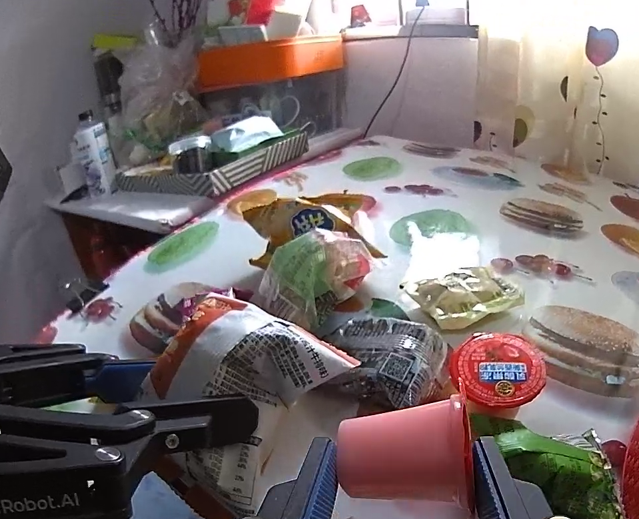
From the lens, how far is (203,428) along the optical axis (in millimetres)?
131

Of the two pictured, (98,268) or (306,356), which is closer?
(306,356)

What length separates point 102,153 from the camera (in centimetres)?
69.4

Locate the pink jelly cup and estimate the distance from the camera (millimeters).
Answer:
(404,455), 100 millimeters

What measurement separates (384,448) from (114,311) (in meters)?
0.32

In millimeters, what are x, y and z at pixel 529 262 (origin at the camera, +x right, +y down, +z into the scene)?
(172, -3, 310)

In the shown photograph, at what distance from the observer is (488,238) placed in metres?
0.35

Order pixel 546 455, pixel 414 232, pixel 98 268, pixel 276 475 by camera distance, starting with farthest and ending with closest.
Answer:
pixel 98 268, pixel 414 232, pixel 276 475, pixel 546 455

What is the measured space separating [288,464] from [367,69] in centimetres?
75.8

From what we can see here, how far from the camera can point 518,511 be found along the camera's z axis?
65 mm

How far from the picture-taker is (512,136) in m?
0.58

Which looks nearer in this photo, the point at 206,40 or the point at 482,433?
the point at 482,433

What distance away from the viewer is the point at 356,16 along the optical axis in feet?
2.55

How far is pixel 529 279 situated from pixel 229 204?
363 millimetres

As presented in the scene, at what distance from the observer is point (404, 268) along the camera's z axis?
0.33 meters

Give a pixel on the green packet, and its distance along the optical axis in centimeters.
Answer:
(556, 474), 11.9 centimeters

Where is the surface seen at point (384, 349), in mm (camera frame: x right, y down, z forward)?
(34, 47, 210)

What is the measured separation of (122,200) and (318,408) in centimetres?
61.3

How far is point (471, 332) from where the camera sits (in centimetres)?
24.9
